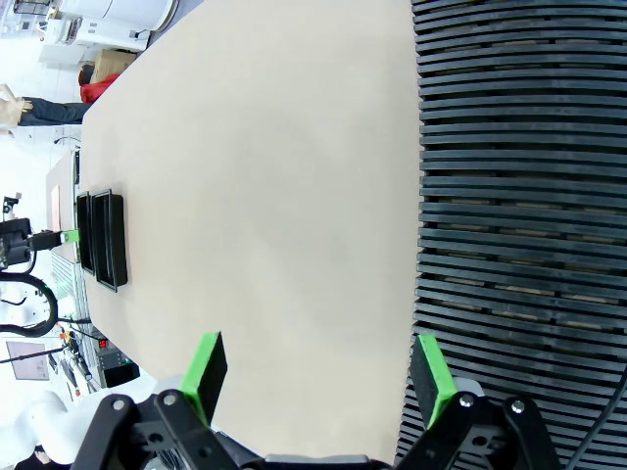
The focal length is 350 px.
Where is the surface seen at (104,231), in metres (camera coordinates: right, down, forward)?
(-0.440, -0.028, 0.647)

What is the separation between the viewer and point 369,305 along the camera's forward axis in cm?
26.3

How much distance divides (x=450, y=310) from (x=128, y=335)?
64.4cm

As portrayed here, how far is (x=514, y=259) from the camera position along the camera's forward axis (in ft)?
0.58

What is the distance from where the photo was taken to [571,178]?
15.1 cm

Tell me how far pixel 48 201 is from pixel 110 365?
1.33 meters

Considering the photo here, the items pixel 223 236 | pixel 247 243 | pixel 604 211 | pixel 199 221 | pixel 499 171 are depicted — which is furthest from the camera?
pixel 199 221

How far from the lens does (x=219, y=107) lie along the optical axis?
364 mm

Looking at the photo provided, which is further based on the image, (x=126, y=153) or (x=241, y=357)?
(x=126, y=153)

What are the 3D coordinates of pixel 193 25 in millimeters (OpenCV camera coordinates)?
(-165, -302, 398)

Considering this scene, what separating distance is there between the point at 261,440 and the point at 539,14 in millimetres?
477

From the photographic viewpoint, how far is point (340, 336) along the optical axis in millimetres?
284

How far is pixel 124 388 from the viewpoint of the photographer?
807mm

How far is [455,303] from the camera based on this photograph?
0.649 ft

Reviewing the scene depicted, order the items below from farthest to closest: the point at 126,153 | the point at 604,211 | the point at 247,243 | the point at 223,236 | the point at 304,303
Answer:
the point at 126,153
the point at 223,236
the point at 247,243
the point at 304,303
the point at 604,211

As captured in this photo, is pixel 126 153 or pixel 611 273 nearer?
pixel 611 273

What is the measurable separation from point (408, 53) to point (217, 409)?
0.46m

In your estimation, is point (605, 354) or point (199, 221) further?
point (199, 221)

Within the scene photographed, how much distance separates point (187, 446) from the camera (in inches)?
2.82

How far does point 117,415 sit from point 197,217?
347 millimetres

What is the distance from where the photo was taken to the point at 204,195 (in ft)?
1.30

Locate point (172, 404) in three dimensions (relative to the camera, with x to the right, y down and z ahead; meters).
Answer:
(-0.039, 0.045, 0.086)

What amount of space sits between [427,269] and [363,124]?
0.12 metres
